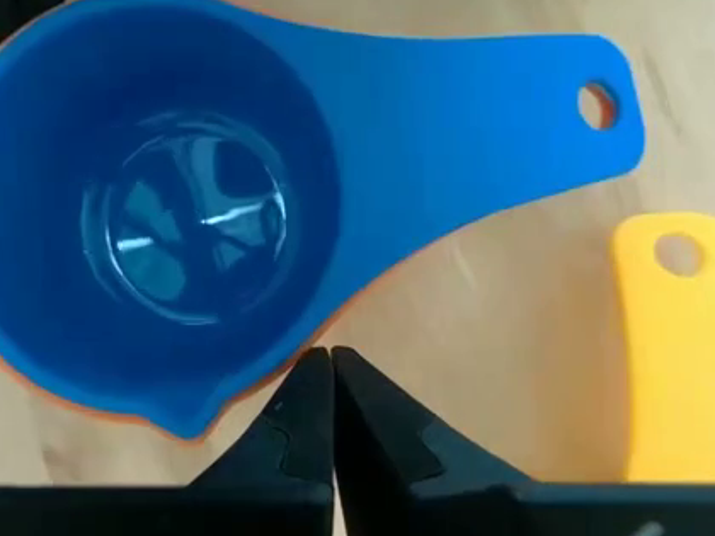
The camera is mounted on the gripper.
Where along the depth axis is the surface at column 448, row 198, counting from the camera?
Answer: 4.4 in
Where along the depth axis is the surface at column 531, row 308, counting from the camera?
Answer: 6.4 in
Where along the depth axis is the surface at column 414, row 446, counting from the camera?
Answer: 2.7 in
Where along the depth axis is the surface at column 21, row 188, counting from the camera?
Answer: 4.4 in
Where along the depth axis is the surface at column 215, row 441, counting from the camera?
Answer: 6.1 in
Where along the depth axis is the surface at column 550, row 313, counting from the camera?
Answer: 6.4 in
